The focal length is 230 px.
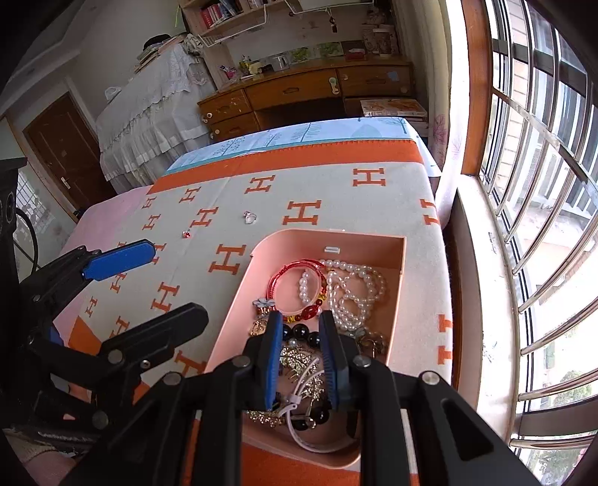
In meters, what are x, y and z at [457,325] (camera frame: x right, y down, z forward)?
(0.543, 0.234, 0.627)

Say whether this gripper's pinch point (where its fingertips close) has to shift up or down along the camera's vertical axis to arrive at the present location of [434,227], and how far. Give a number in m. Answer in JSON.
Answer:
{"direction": "up", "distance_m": 0.071}

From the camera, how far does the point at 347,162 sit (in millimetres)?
336

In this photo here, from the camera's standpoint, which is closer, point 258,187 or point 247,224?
point 247,224

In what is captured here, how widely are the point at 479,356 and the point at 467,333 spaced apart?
0.134 meters

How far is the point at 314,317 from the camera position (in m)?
0.199

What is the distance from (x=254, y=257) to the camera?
206 millimetres

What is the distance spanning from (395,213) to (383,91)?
0.932 m

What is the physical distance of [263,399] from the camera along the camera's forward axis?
6.7 cm

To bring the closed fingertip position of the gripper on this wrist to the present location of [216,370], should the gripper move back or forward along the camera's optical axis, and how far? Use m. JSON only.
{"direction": "back", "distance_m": 0.057}

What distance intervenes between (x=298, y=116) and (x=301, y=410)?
141.4cm

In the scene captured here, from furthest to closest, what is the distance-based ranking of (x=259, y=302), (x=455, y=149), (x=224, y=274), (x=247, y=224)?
1. (x=455, y=149)
2. (x=247, y=224)
3. (x=224, y=274)
4. (x=259, y=302)

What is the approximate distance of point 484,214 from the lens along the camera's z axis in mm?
603

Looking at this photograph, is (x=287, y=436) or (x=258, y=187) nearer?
(x=287, y=436)

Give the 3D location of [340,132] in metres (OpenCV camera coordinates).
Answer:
(0.083, -0.255, 0.411)

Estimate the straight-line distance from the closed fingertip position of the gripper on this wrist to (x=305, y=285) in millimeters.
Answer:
91

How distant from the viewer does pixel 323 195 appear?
303 mm

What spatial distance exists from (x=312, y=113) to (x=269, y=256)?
4.048 ft

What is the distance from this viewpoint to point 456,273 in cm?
71.4

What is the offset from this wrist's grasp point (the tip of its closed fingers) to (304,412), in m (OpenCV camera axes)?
(0.002, 0.085, 0.021)

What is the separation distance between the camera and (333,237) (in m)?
0.201

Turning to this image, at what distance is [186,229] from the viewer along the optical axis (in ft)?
1.155

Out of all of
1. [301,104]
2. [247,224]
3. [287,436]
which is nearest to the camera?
[287,436]

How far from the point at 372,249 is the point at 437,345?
0.104 metres

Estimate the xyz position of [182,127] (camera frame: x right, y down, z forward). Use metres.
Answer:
(-0.740, -0.821, 1.136)

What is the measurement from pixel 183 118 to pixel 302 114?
2.477 ft

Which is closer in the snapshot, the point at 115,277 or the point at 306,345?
the point at 306,345
